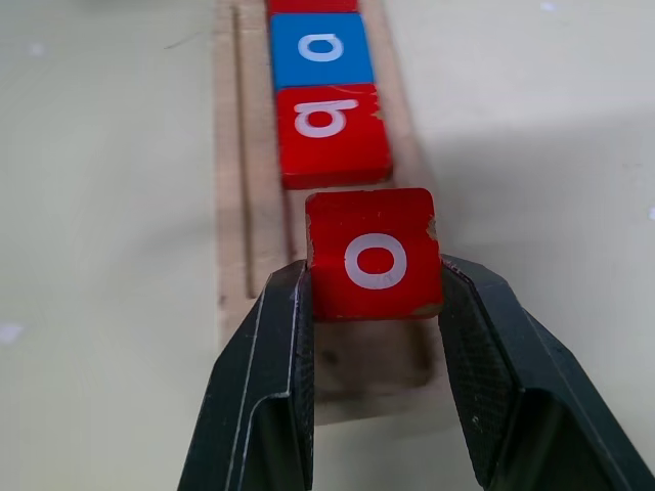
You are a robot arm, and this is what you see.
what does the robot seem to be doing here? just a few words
placing or picking up a letter block
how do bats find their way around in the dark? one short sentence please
many bats use echolocation, making sounds and listening for the echoes.
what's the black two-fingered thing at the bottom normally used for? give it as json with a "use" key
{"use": "gripping and holding objects"}
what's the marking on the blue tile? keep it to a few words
a white rounded letter, like an a
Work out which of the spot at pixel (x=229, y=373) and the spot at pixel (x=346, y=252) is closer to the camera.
That would be the spot at pixel (x=229, y=373).
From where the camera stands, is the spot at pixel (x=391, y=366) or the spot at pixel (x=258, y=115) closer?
The spot at pixel (x=391, y=366) is closer to the camera.
